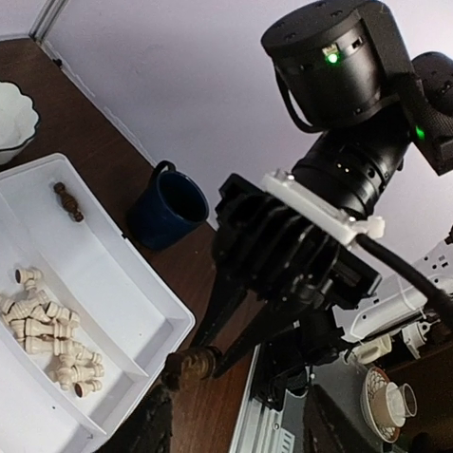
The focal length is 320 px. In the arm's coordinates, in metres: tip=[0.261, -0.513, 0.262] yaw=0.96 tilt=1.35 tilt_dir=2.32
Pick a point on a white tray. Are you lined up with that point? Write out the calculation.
White tray: at (4, 222)
Going straight down, the gripper lands at: (48, 439)
Gap right in the picture ≈ -0.130 m
Gap up in the picture ≈ 0.185 m
Picture right, in the arm's axes = (cos(yaw), sin(yaw)) = (cos(0.96), sin(0.96)) = (0.574, 0.819)
Picture up, in the arm's axes = (-sin(yaw), cos(yaw)) = (-0.819, 0.574)
Move = gap right × picture right + gap up × picture up = -0.130 × (0.574, 0.819) + 0.185 × (-0.819, 0.574) = (-0.226, 0.000) m
New position = tip + move = (0.261, -0.513) + (-0.226, 0.000) = (0.035, -0.513) m
Distance to move = √((-0.226)² + 0.000²) = 0.226 m
Lined up (within 0.02 m)? 0.226 ≥ 0.02, so no
